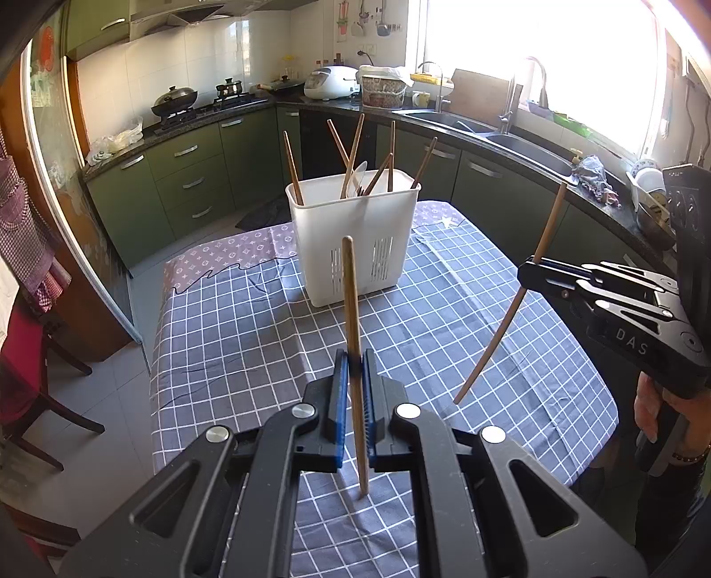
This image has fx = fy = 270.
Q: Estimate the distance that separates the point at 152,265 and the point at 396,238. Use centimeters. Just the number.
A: 181.2
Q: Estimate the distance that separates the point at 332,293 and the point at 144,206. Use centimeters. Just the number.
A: 156.9
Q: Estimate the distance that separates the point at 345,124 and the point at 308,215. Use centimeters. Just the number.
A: 111.5
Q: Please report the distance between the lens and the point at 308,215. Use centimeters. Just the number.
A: 25.7
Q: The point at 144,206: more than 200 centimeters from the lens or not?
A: no
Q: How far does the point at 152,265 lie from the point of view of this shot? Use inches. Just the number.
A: 58.0
